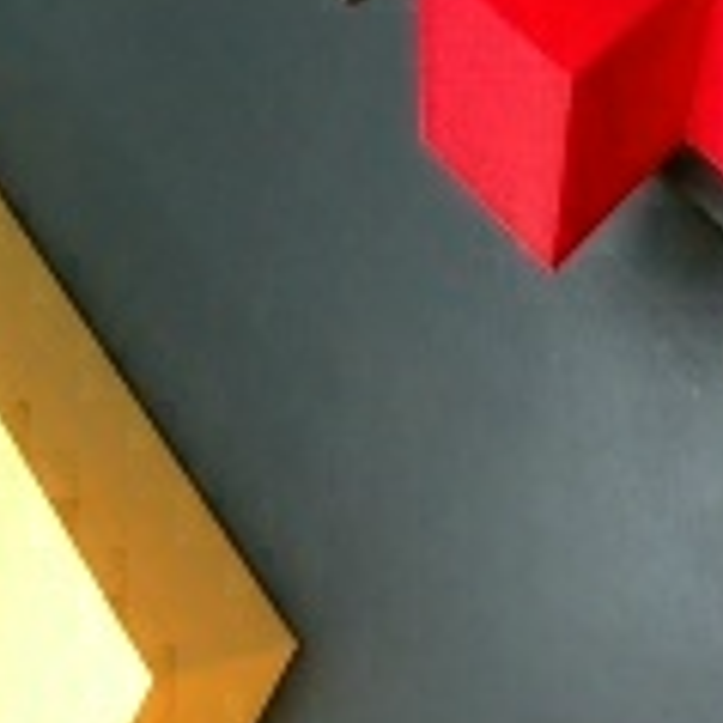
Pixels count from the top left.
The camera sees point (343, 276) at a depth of 25.3 centimetres.
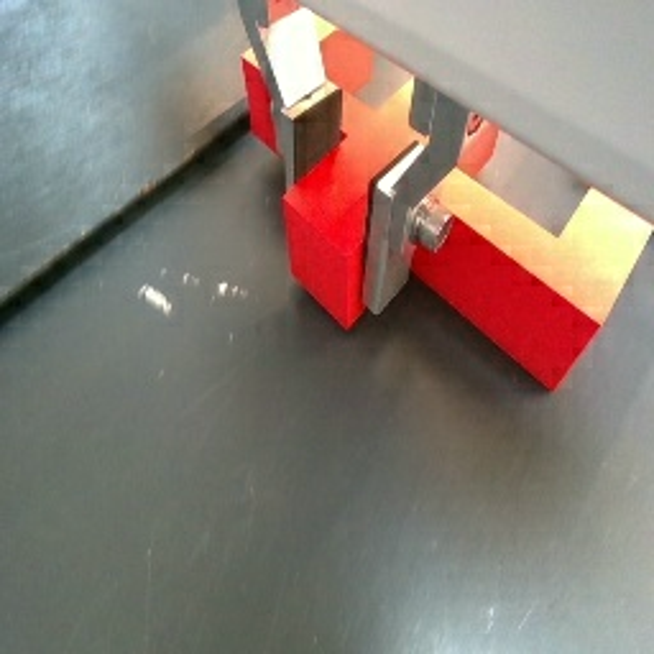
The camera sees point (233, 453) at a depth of 13.0 centimetres.
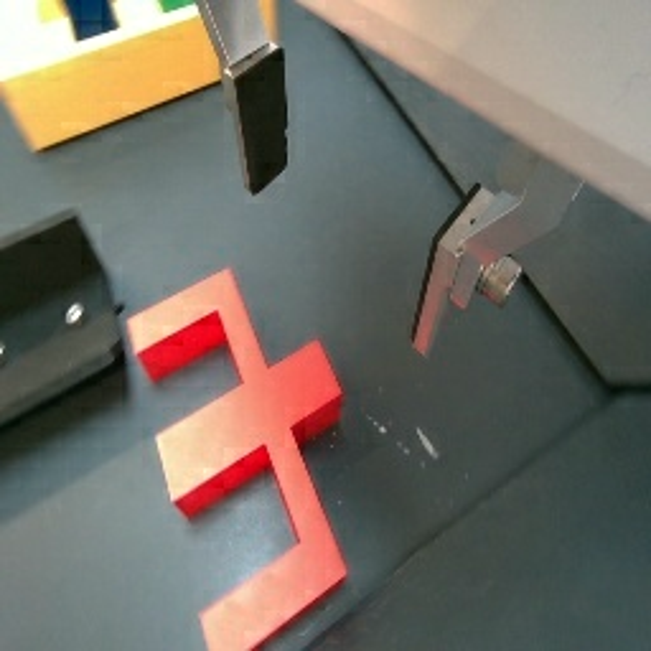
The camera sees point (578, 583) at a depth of 17.1 centimetres.
